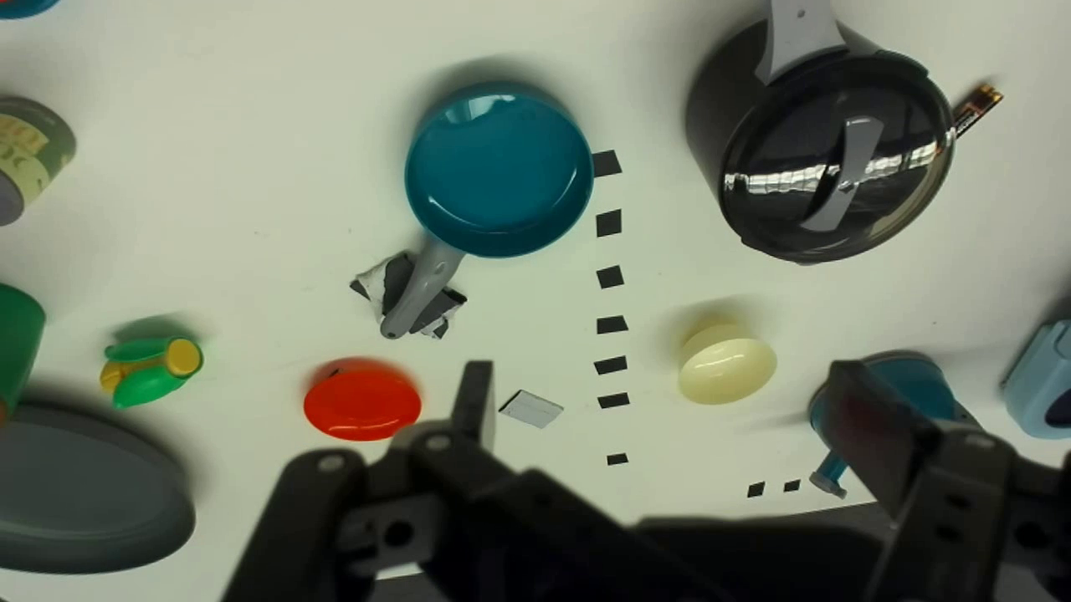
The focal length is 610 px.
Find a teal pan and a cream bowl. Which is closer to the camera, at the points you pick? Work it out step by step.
Teal pan: pixel (503, 167), depth: about 39.0 cm
Cream bowl: pixel (727, 364), depth: about 50.7 cm
Comparison: 39.0 < 50.7
Answer: teal pan
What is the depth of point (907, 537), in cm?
8.3
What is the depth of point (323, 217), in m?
0.404
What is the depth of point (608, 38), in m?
0.344
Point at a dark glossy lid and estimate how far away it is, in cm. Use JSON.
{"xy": [845, 171], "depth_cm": 30.5}
